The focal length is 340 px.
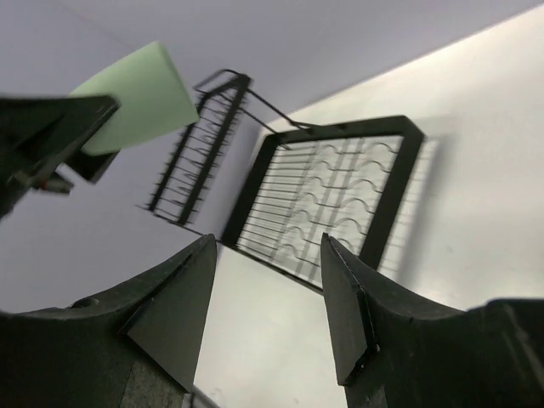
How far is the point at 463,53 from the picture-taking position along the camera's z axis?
530 mm

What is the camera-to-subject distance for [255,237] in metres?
0.751

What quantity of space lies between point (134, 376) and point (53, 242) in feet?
2.518

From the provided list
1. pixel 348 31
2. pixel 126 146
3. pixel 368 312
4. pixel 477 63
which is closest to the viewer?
pixel 368 312

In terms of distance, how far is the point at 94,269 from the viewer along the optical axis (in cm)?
73.7

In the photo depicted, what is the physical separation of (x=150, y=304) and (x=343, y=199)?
0.523 m

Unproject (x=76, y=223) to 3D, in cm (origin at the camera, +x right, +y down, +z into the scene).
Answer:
(-44.3, 4.8, 72.2)

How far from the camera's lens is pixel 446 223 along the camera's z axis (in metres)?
0.440

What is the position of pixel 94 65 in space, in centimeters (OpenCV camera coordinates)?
(-43.0, -32.0, 77.0)

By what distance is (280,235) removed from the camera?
26.75 inches

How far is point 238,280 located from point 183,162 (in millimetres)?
292

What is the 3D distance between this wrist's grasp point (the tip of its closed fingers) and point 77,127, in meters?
0.207

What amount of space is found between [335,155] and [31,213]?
0.627m

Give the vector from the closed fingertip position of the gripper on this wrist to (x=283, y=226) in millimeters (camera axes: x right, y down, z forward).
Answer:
(15, 32, 536)

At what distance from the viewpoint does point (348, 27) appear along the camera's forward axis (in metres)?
0.592

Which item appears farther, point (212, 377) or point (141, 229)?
point (141, 229)

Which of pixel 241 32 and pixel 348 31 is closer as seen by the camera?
pixel 348 31

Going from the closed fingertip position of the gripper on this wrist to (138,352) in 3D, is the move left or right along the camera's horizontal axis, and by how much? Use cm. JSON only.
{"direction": "left", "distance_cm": 2.5}

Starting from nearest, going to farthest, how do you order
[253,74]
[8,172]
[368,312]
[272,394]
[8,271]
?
[368,312] < [8,172] < [272,394] < [8,271] < [253,74]

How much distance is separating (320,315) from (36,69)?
76.2cm

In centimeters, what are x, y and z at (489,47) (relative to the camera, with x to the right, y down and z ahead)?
(31.9, -23.5, 49.9)

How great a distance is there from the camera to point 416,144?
1.602 ft

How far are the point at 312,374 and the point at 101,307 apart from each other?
1.654ft

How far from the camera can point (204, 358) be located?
74.8 cm

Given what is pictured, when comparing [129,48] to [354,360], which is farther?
[129,48]

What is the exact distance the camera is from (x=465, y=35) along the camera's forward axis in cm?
53.8

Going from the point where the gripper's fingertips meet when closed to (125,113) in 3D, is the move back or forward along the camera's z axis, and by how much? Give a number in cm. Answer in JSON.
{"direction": "forward", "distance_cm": 12.8}
